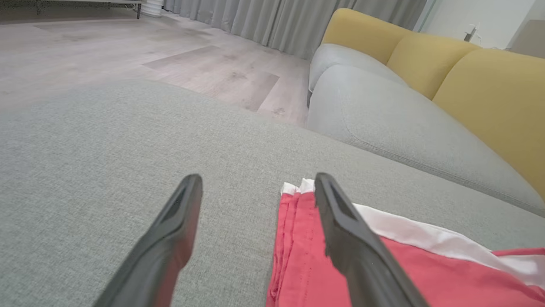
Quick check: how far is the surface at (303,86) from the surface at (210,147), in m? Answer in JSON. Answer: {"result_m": 2.14}
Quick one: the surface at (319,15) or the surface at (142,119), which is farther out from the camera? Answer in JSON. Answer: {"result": "surface at (319,15)"}
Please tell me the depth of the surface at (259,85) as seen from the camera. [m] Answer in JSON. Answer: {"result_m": 1.98}
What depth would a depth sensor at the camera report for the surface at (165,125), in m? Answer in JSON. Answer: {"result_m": 0.35}
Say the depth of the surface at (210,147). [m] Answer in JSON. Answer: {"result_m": 0.33}
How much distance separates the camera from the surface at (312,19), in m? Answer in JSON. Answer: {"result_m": 3.46}
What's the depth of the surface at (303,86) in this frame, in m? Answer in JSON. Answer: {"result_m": 2.37}
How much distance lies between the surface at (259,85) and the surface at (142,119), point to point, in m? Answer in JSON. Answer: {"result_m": 1.69}
